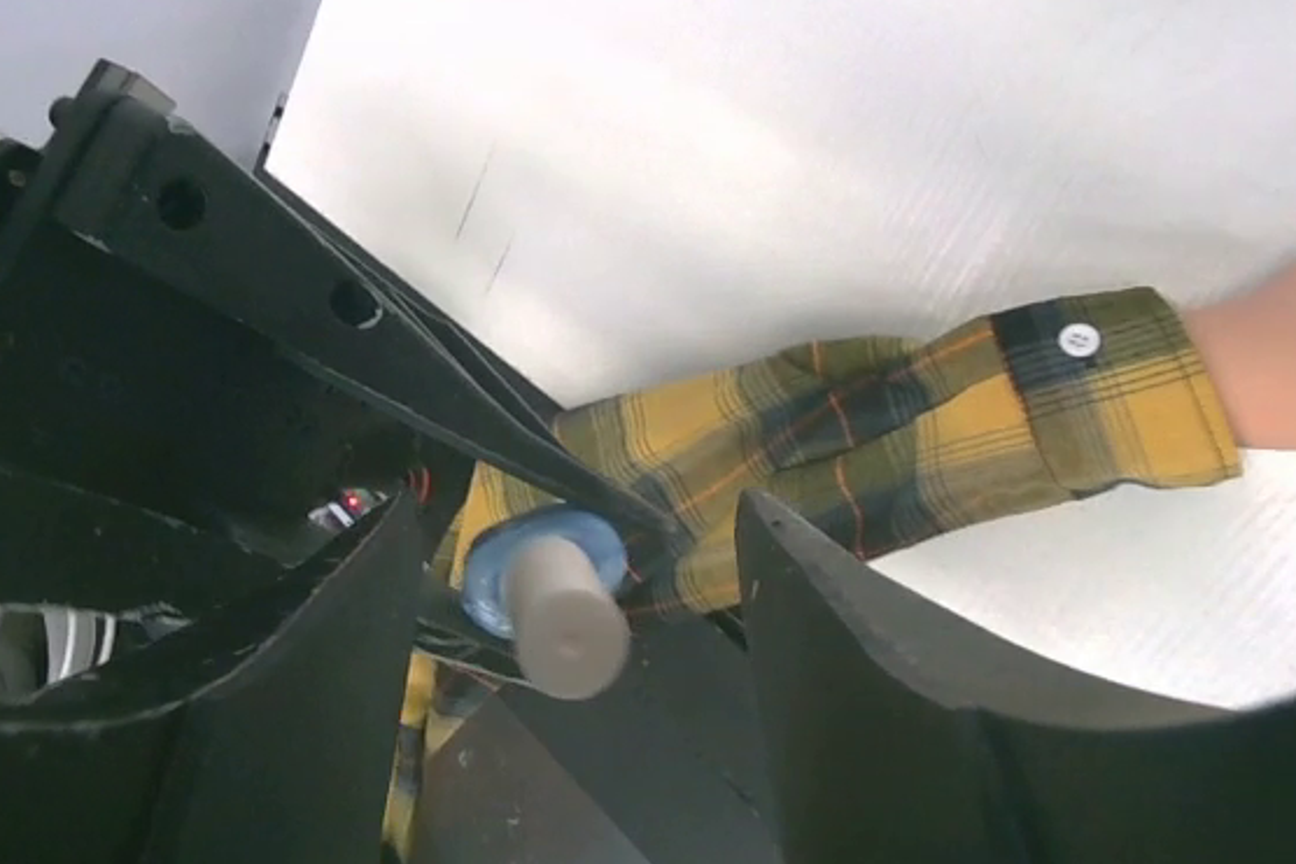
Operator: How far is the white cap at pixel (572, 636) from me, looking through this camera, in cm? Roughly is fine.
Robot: about 14 cm
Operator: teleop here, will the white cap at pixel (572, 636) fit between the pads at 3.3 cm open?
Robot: yes
